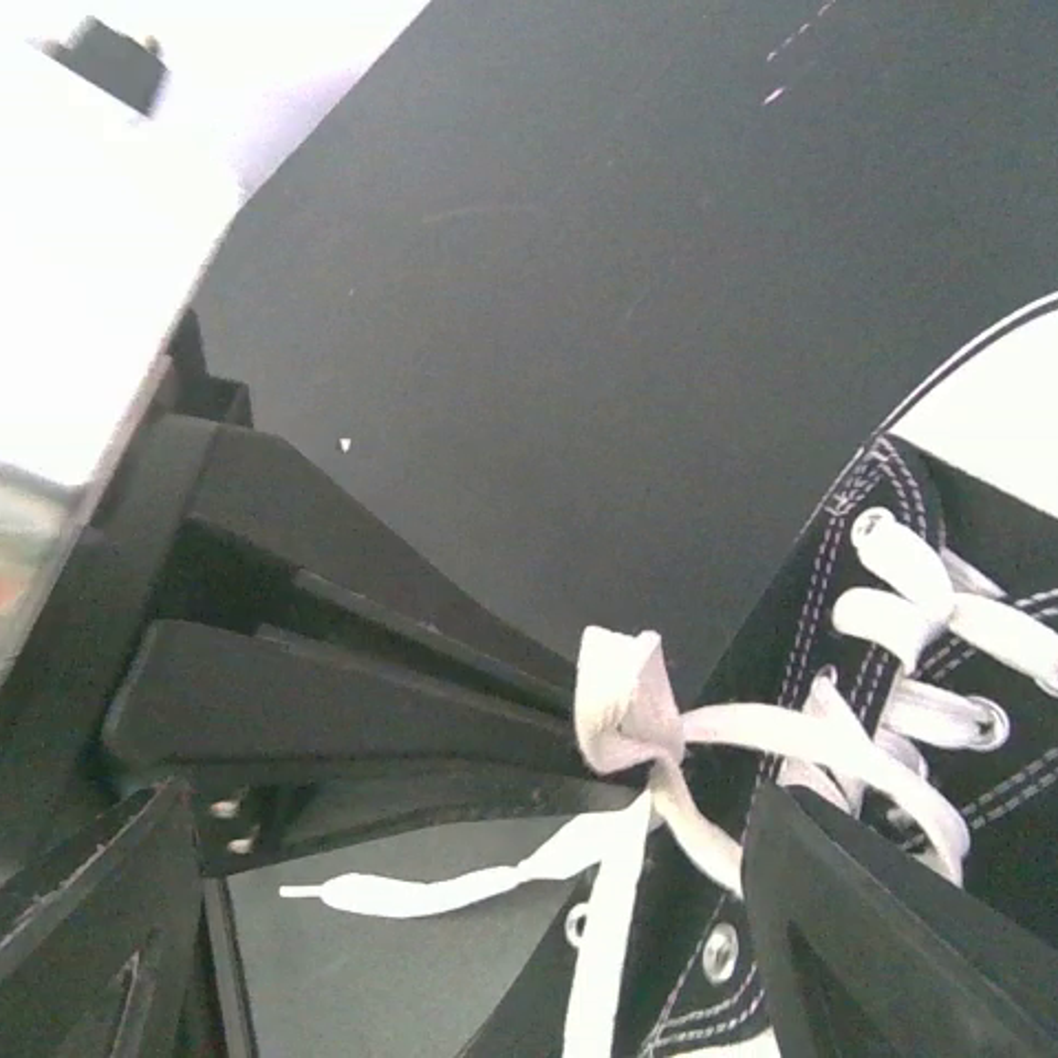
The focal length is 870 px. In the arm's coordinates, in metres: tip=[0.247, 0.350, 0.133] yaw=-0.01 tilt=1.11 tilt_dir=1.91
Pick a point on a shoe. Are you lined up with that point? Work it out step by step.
Shoe: at (944, 666)
Spot straight below the gripper: (725, 916)
Offset right in the picture ~ 0.044 m
Offset up in the picture ~ 0.039 m
Picture right, in the arm's axes = (cos(yaw), sin(yaw)) = (cos(-0.01), sin(-0.01)) = (1.000, -0.010)
Picture up, in the arm's axes = (-sin(yaw), cos(yaw)) = (0.010, 1.000)
Move = offset right * picture right + offset up * picture up = 0.044 * (1.000, -0.010) + 0.039 * (0.010, 1.000) = (0.044, 0.039) m
Goal = tip + move = (0.247, 0.350) + (0.044, 0.039) = (0.291, 0.389) m
Distance to move = sqrt(0.044**2 + 0.039**2) = 0.059 m
Lined up (within 0.02 m)? 0.059 >= 0.02, so no
